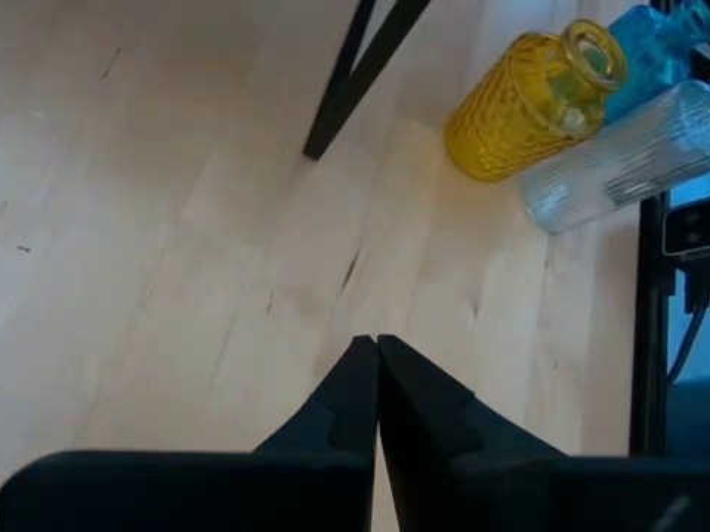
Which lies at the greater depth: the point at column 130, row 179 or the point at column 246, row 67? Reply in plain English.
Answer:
The point at column 246, row 67.
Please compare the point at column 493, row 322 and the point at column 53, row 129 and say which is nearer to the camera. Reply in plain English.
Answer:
The point at column 53, row 129 is in front.
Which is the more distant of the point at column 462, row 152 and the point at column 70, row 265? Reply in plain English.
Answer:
The farther one is the point at column 462, row 152.
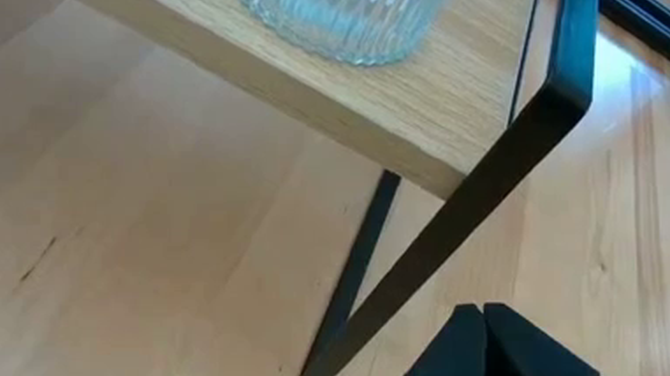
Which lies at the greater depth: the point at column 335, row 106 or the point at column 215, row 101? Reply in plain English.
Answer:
The point at column 215, row 101.
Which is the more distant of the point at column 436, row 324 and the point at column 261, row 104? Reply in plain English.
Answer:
The farther one is the point at column 261, row 104.
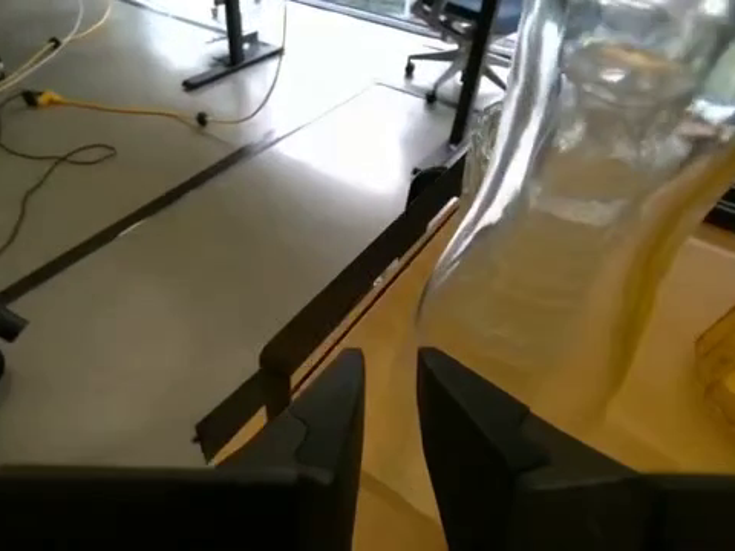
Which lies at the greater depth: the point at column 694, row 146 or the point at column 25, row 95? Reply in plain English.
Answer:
The point at column 25, row 95.
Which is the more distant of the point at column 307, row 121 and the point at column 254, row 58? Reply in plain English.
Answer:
The farther one is the point at column 254, row 58.
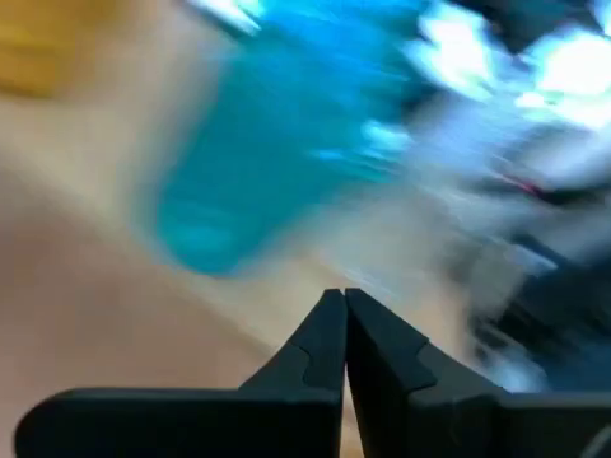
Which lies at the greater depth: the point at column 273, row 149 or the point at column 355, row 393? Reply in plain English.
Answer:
The point at column 273, row 149.
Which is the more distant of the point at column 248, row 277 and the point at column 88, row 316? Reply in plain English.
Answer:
The farther one is the point at column 88, row 316.
